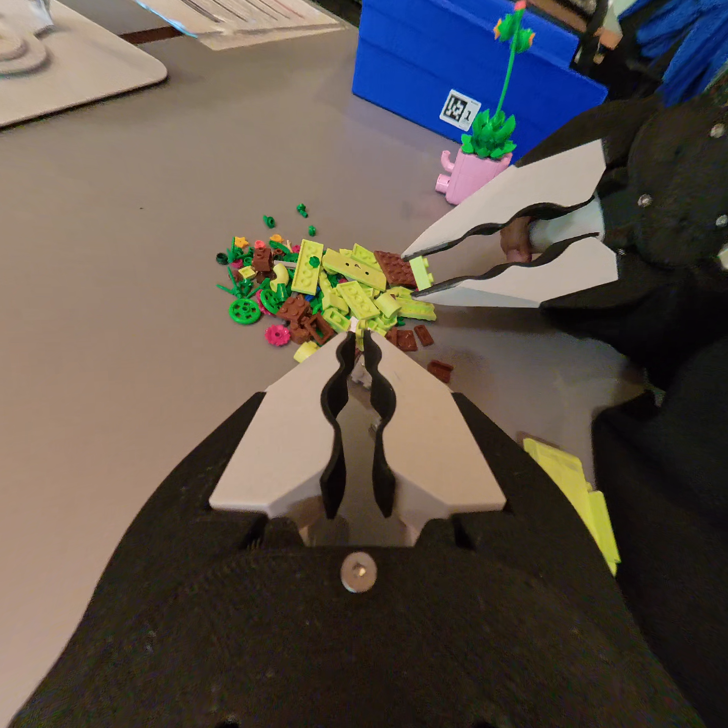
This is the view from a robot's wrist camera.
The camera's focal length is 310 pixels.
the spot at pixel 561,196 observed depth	15 centimeters
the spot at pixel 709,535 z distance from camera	16 centimeters
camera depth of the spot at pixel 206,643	4 centimeters
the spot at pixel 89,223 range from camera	19 centimeters
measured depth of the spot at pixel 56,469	13 centimeters
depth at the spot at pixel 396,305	21 centimeters
